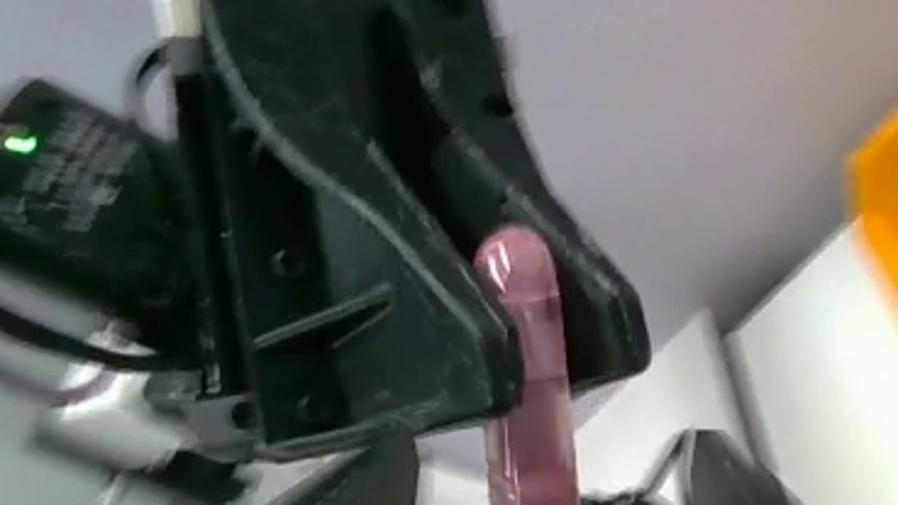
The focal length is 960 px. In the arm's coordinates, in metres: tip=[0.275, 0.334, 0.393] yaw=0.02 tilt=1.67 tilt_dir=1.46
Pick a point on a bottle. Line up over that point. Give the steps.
Bottle: at (535, 501)
Going straight down, the gripper lands at: (549, 447)
Error right in the picture ≈ -0.003 m
Error up in the picture ≈ -0.008 m
Picture right, in the arm's axes = (cos(yaw), sin(yaw)) = (cos(0.02), sin(0.02)) = (1.000, 0.020)
Picture up, in the arm's axes = (-sin(yaw), cos(yaw)) = (-0.020, 1.000)
Move = error right · picture right + error up · picture up = -0.003 · (1.000, 0.020) + (-0.008) · (-0.020, 1.000) = (-0.003, -0.008) m
Goal = tip + move = (0.275, 0.334) + (-0.003, -0.008) = (0.272, 0.326) m
Distance to move = √((-0.003)² + (-0.008)²) = 0.009 m
Lined up before moving (within 0.02 m)? 0.009 < 0.02, so yes
